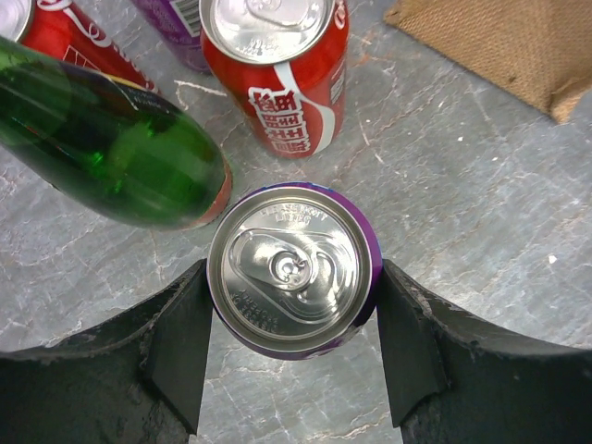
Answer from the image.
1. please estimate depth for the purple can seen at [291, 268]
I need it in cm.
That's 11.7 cm.
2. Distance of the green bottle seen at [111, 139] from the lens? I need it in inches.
Somewhere near 5.2 in.
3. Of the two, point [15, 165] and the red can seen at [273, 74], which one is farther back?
It's point [15, 165].
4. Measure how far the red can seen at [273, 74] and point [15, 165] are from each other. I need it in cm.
I get 23.7 cm.
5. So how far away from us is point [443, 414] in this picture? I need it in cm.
It's roughly 7.6 cm from the lens.
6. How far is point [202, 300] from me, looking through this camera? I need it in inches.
Point [202, 300] sits about 4.7 in away.
